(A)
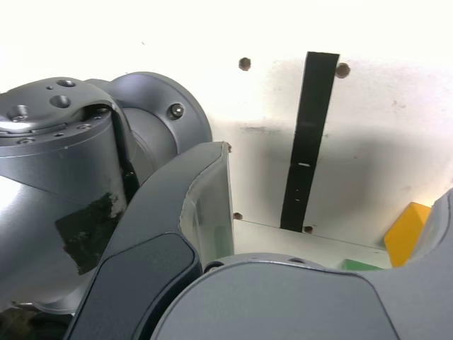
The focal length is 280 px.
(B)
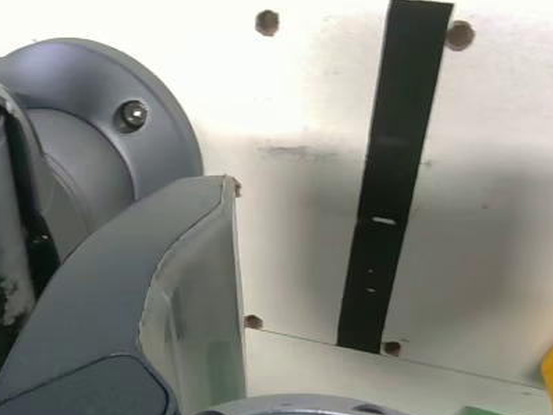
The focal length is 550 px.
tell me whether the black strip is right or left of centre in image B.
right
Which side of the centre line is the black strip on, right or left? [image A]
right
